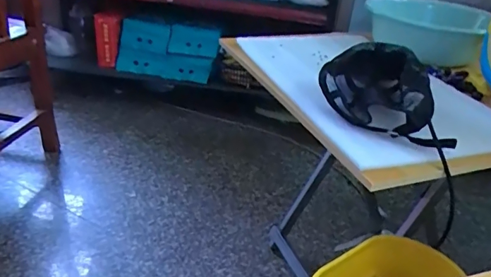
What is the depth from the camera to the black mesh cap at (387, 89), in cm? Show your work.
Edges: (322, 92), (432, 92)
True size across the line of sight ≈ 16.8 cm
Apparent size = 432 − 322 = 110 px
Focal length ≈ 440 px
Depth = focal length × true size / apparent size = 440 × 16.8 / 110 = 67.2 cm
